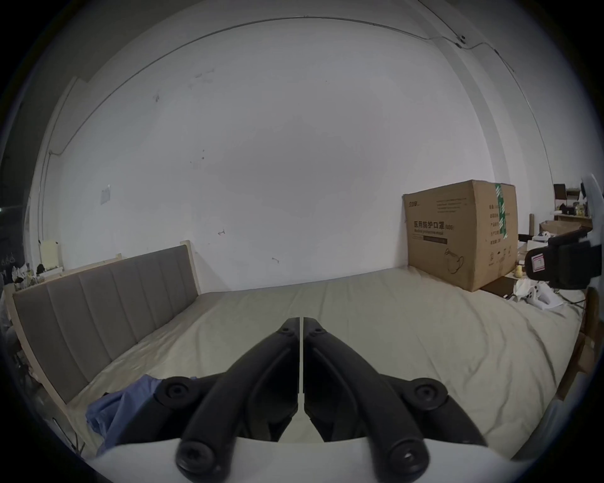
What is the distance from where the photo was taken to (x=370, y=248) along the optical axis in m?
1.135

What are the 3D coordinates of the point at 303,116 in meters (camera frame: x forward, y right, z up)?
(1.013, 0.005, 0.845)

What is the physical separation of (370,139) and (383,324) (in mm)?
1127

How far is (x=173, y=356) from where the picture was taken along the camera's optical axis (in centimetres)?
42.3

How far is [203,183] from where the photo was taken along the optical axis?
1.053 m

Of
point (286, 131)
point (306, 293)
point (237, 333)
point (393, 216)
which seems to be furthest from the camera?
point (393, 216)

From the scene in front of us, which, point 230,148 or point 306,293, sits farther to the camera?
point 230,148

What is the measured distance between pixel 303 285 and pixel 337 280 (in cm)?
20.8

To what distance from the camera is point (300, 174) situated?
1.070 m

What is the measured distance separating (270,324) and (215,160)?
1063 millimetres

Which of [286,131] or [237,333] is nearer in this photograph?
[237,333]

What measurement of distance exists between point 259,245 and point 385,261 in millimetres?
859

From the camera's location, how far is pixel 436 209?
77.7cm

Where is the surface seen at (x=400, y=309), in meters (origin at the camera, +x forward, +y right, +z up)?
(0.596, 0.381, -0.262)

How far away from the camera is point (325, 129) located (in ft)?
3.374

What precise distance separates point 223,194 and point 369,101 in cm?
124.5

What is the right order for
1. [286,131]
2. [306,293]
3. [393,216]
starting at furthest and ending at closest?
[393,216] → [286,131] → [306,293]

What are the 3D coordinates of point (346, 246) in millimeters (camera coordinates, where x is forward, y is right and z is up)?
(1128, 282, -26)

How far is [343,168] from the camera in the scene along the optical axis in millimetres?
1068

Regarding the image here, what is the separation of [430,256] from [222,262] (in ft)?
4.314

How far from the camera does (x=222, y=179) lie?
105.5 centimetres

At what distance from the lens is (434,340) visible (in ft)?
1.230
